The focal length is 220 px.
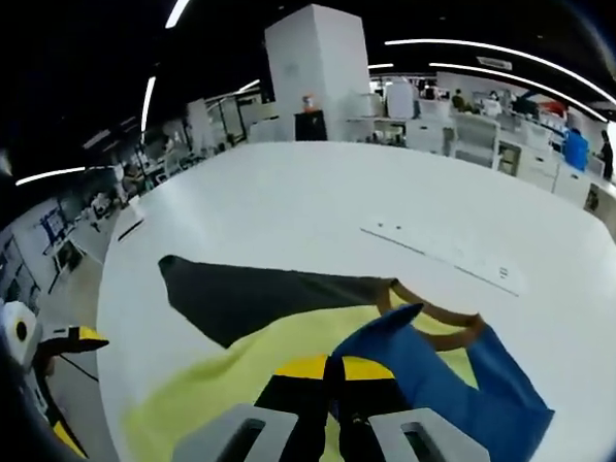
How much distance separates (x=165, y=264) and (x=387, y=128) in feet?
10.095

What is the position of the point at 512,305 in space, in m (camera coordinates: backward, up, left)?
(-0.180, -0.091, -0.266)

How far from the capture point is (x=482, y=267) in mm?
247

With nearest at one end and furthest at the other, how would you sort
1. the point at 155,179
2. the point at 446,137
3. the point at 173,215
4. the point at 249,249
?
the point at 249,249 < the point at 173,215 < the point at 446,137 < the point at 155,179

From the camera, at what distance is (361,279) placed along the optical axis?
279mm

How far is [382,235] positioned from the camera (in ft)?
1.163

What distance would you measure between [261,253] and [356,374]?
31.6cm

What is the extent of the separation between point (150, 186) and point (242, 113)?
2.849 meters

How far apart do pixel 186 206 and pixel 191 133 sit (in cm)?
521.1

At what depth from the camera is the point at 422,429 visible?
0.038m

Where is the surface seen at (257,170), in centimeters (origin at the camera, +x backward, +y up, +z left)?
(-84.6, 24.5, 20.5)

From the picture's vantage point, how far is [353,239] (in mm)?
359

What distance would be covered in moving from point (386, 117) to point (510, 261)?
228.9cm

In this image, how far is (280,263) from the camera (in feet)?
1.121

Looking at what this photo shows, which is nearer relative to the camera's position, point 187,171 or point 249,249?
point 249,249

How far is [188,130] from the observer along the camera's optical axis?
4.496 meters

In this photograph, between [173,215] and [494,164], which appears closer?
[173,215]

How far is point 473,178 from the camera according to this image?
1.655ft

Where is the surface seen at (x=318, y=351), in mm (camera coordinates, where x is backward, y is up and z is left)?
(-188, -115, -8)

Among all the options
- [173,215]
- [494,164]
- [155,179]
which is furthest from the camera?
[155,179]

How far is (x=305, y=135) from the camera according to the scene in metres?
2.416

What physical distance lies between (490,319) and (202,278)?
0.434 m

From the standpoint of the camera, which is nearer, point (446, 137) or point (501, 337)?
point (501, 337)
